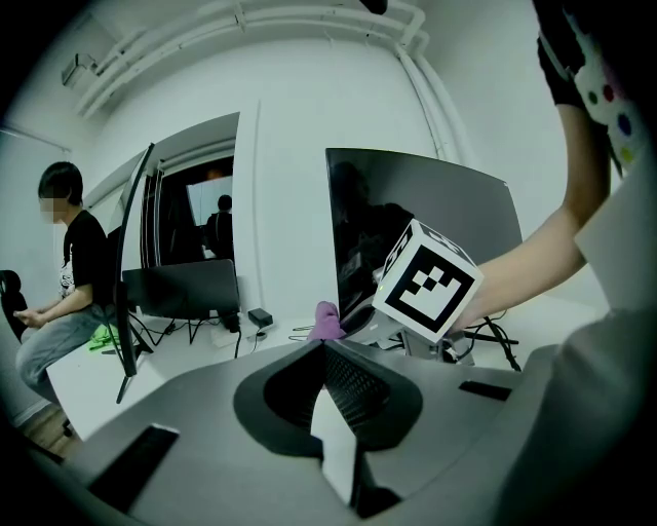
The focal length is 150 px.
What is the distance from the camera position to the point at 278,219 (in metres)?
0.64

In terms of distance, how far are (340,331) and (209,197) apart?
3.984ft

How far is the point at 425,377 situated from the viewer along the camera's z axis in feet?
0.17

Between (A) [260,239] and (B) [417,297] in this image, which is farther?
(A) [260,239]

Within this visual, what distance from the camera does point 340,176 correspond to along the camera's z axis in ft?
0.89

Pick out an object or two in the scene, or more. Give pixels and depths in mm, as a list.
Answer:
- monitor (452, 195): 285 mm
- cloth (326, 321): 211 mm

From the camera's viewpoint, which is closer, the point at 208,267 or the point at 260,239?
the point at 208,267

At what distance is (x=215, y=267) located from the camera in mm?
529

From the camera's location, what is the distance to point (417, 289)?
0.10 meters

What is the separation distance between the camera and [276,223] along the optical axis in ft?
2.11

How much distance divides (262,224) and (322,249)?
0.29m

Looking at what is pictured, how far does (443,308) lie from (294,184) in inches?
27.80

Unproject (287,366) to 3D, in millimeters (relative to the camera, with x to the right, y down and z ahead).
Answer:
(-20, 53, 70)

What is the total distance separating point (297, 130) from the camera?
62.3cm

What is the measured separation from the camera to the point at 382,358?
77 millimetres

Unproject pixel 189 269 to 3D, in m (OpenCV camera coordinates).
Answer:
(-0.567, 0.029, 0.516)

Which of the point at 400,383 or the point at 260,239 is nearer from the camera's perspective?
the point at 400,383

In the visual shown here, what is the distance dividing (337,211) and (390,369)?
24.9cm
